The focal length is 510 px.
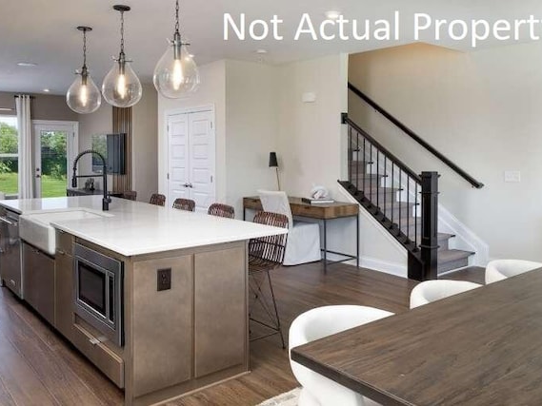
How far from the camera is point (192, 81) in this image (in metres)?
3.79

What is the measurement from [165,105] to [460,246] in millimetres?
4787

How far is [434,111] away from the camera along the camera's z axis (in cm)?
657

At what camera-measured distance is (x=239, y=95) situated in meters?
6.77

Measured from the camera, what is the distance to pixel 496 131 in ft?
19.6

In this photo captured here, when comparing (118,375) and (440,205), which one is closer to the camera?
(118,375)

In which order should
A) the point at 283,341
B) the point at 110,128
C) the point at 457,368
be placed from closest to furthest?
the point at 457,368 < the point at 283,341 < the point at 110,128

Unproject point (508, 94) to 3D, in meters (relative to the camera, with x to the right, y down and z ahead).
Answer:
(2.71, -1.24, 5.83)

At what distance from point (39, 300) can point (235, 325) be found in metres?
1.86

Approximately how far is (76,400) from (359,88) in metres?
6.06

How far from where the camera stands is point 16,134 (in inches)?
423

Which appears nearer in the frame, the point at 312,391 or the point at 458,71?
the point at 312,391

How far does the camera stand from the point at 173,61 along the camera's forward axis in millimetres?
3684

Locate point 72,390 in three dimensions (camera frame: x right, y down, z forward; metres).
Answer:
(-1.14, 1.07, 2.88)

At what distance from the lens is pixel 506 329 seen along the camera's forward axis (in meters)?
1.47

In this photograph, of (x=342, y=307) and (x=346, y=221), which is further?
(x=346, y=221)

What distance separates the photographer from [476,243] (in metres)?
6.21

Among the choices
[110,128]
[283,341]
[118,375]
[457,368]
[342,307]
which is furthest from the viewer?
[110,128]

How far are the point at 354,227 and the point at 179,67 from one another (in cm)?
334

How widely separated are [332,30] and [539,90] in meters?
2.39

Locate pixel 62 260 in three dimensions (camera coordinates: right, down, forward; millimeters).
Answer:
(-1432, 392, 3445)

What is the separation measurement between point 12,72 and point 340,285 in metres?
6.19

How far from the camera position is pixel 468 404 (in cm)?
102
